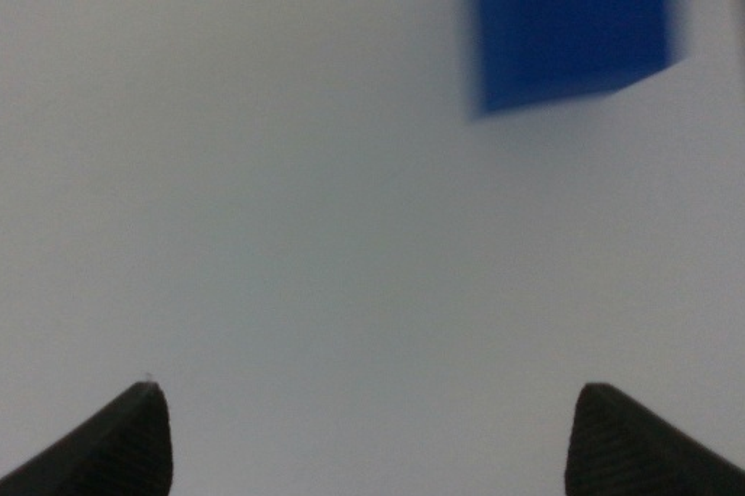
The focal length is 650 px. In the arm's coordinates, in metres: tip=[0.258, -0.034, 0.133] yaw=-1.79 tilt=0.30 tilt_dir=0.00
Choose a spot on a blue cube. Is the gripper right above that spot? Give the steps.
Blue cube: at (571, 52)
Spot straight below the gripper: (374, 318)
Error right in the picture ≈ 0.056 m
Error up in the picture ≈ 0.086 m
Picture right, in the arm's axes = (cos(yaw), sin(yaw)) = (cos(-1.79), sin(-1.79)) = (-0.217, -0.976)
Picture up, in the arm's axes = (-sin(yaw), cos(yaw)) = (0.976, -0.217)
Move = error right · picture right + error up · picture up = 0.056 · (-0.217, -0.976) + 0.086 · (0.976, -0.217) = (0.072, -0.073) m
New position = tip + move = (0.258, -0.034) + (0.072, -0.073) = (0.330, -0.107) m
Length of the move = √(0.072² + (-0.073)²) = 0.103 m
Lined up (within 0.02 m)? 0.103 ≥ 0.02, so no
